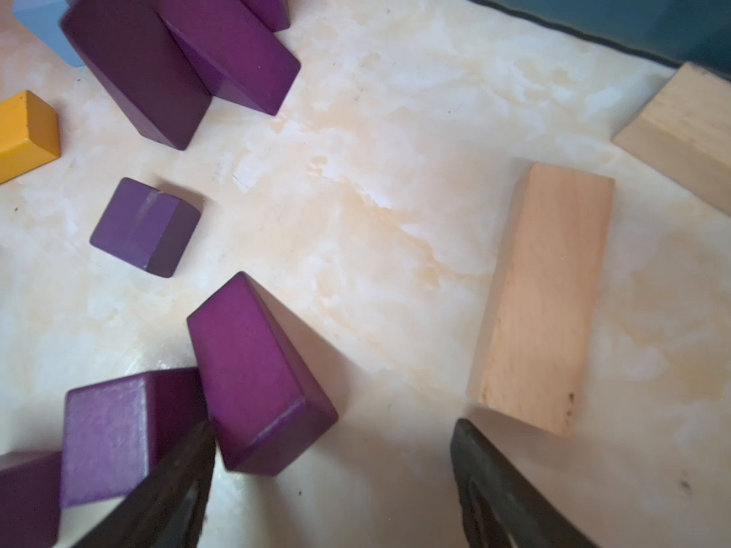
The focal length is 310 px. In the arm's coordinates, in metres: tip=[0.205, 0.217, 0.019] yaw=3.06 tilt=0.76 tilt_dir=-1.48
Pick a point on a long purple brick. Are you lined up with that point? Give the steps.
Long purple brick: at (255, 375)
Going straight down, the gripper lands at: (335, 432)
Gap right in the picture ~ -0.022 m
Gap up in the picture ~ 0.017 m
Picture right, in the arm's axes = (cos(yaw), sin(yaw)) = (cos(3.06), sin(3.06)) = (-0.997, 0.082)
Picture up, in the arm's axes = (-sin(yaw), cos(yaw)) = (-0.082, -0.997)
Move = gap right * picture right + gap up * picture up = -0.022 * (-0.997, 0.082) + 0.017 * (-0.082, -0.997) = (0.021, -0.019) m
Target = tip + move = (0.205, 0.217) + (0.021, -0.019) = (0.226, 0.198) m
Distance to move = sqrt(0.021**2 + (-0.019)**2) = 0.028 m
Lined up (within 0.02 m)? 0.028 >= 0.02, so no
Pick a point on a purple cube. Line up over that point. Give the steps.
Purple cube: at (112, 431)
Going straight down, the gripper lands at: (335, 432)
Gap right in the picture ~ -0.060 m
Gap up in the picture ~ 0.003 m
Picture right, in the arm's axes = (cos(yaw), sin(yaw)) = (cos(3.06), sin(3.06)) = (-0.997, 0.082)
Picture up, in the arm's axes = (-sin(yaw), cos(yaw)) = (-0.082, -0.997)
Move = gap right * picture right + gap up * picture up = -0.060 * (-0.997, 0.082) + 0.003 * (-0.082, -0.997) = (0.060, -0.008) m
Target = tip + move = (0.205, 0.217) + (0.060, -0.008) = (0.265, 0.209) m
Distance to move = sqrt(0.060**2 + (-0.008)**2) = 0.061 m
Lined up before the move (within 0.02 m)? 0.061 >= 0.02, so no
